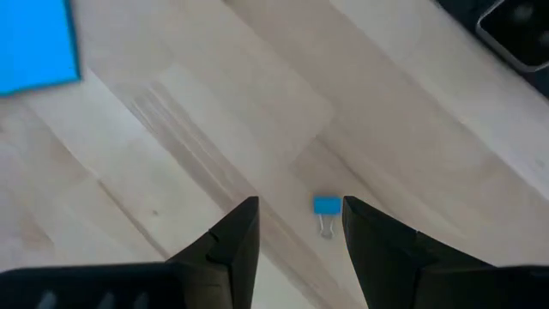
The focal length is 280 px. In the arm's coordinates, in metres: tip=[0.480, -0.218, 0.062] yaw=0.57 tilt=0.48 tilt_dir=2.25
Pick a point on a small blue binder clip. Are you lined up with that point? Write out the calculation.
Small blue binder clip: pixel (326, 206)
Spot straight below the gripper: (299, 201)
Error right in the picture: about 0.015 m
Error up in the picture: about -0.003 m
Picture right, in the arm's axes = (cos(yaw), sin(yaw)) = (cos(0.57), sin(0.57)) = (0.842, 0.540)
Picture up, in the arm's axes = (-sin(yaw), cos(yaw)) = (-0.540, 0.842)
Move = error right * picture right + error up * picture up = 0.015 * (0.842, 0.540) + (-0.003) * (-0.540, 0.842) = (0.014, 0.006) m
Goal = tip + move = (0.480, -0.218) + (0.014, 0.006) = (0.494, -0.212) m
Length of the move = sqrt(0.014^2 + 0.006^2) = 0.015 m
Lined up (within 0.02 m)? 0.015 < 0.02, so yes
